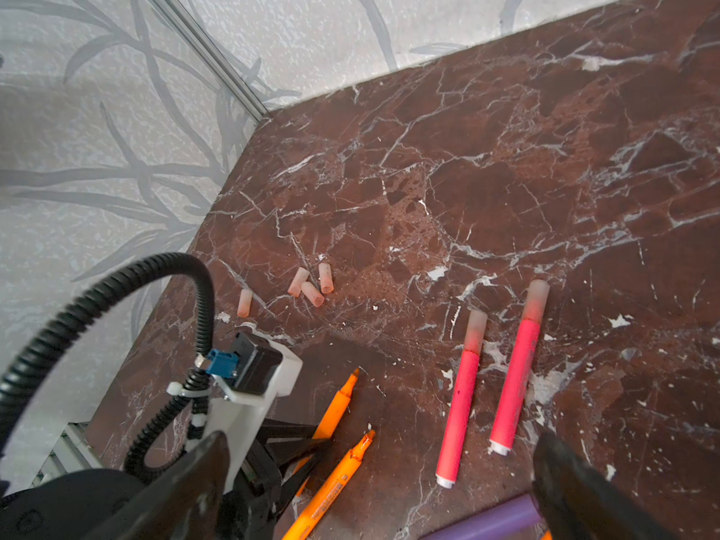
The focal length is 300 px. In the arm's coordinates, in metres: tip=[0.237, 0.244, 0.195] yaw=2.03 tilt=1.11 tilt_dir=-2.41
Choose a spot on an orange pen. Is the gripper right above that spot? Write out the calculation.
Orange pen: at (335, 490)
Going straight down, the gripper lands at: (491, 467)
Offset right in the image ≈ -0.133 m
Offset up in the image ≈ -0.014 m
Image right, in the arm's axes = (cos(yaw), sin(yaw)) = (cos(2.03), sin(2.03)) = (-0.443, 0.896)
Image up, in the arm's axes = (-sin(yaw), cos(yaw)) = (-0.896, -0.443)
Move = offset right * image right + offset up * image up = -0.133 * (-0.443, 0.896) + (-0.014) * (-0.896, -0.443) = (0.071, -0.113) m
New position = tip + move = (0.237, 0.244) + (0.071, -0.113) = (0.308, 0.131) m
Distance to move = sqrt(0.071^2 + (-0.113)^2) = 0.133 m
Lined up (within 0.02 m)? 0.133 >= 0.02, so no
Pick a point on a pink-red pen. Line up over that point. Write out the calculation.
Pink-red pen: at (503, 432)
Going straight down, the gripper lands at: (491, 467)
Offset right in the image ≈ 0.015 m
Offset up in the image ≈ 0.019 m
Image right, in the arm's axes = (cos(yaw), sin(yaw)) = (cos(2.03), sin(2.03)) = (-0.443, 0.896)
Image up, in the arm's axes = (-sin(yaw), cos(yaw)) = (-0.896, -0.443)
Move = offset right * image right + offset up * image up = 0.015 * (-0.443, 0.896) + 0.019 * (-0.896, -0.443) = (-0.024, 0.005) m
New position = tip + move = (0.237, 0.244) + (-0.024, 0.005) = (0.213, 0.249) m
Distance to move = sqrt((-0.024)^2 + 0.005^2) = 0.025 m
Already lined up (within 0.02 m)? 0.025 >= 0.02, so no
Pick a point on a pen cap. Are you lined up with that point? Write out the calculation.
Pen cap: at (537, 293)
Going straight down, the gripper lands at: (491, 467)
Offset right in the image ≈ 0.064 m
Offset up in the image ≈ 0.117 m
Image right, in the arm's axes = (cos(yaw), sin(yaw)) = (cos(2.03), sin(2.03)) = (-0.443, 0.896)
Image up, in the arm's axes = (-sin(yaw), cos(yaw)) = (-0.896, -0.443)
Move = offset right * image right + offset up * image up = 0.064 * (-0.443, 0.896) + 0.117 * (-0.896, -0.443) = (-0.133, 0.006) m
New position = tip + move = (0.237, 0.244) + (-0.133, 0.006) = (0.104, 0.250) m
Distance to move = sqrt((-0.133)^2 + 0.006^2) = 0.133 m
Lined up (within 0.02 m)? 0.133 >= 0.02, so no
